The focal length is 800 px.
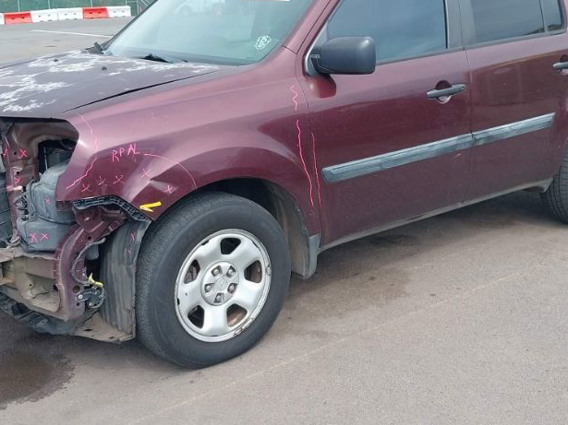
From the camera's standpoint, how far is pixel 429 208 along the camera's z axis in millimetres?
4556

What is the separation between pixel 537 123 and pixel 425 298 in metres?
1.37

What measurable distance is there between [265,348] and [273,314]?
169 mm

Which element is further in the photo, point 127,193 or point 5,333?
point 5,333

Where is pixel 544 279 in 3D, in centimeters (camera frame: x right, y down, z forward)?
(150, 39, 463)

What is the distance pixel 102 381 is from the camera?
372 centimetres

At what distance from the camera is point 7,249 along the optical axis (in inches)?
141

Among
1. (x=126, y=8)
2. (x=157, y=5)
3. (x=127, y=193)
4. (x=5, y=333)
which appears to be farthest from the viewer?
(x=126, y=8)

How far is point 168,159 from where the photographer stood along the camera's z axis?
3.42 meters

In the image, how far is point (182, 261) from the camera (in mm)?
3523

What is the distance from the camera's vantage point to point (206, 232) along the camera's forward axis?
3.56 metres

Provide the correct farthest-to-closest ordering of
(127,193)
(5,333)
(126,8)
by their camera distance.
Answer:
(126,8)
(5,333)
(127,193)

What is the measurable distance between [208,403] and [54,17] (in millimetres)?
36410

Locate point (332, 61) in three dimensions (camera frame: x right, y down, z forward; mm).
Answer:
(229, -709, 3723)

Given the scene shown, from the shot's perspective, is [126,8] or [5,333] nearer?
[5,333]

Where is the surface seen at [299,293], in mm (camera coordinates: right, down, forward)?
(90, 461, 4609)

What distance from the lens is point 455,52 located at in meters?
4.45

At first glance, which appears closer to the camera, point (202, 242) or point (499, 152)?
point (202, 242)

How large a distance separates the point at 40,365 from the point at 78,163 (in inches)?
45.8

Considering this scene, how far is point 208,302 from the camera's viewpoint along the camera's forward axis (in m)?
3.69

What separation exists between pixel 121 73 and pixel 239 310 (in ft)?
4.20

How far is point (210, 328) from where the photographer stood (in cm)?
371

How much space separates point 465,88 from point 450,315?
4.14 ft
